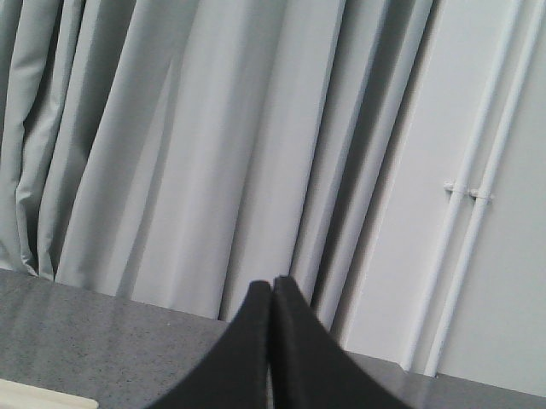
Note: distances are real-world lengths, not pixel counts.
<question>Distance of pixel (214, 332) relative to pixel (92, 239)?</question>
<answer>I'd say 26.8 cm.</answer>
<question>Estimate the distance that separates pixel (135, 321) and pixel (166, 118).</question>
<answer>35.4 cm or so.</answer>
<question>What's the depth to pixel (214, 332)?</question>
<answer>Maybe 69.2 cm.</answer>
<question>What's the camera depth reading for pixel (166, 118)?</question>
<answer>Around 76.2 cm.</answer>
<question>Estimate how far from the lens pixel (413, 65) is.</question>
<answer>Depth: 75.6 cm.</answer>
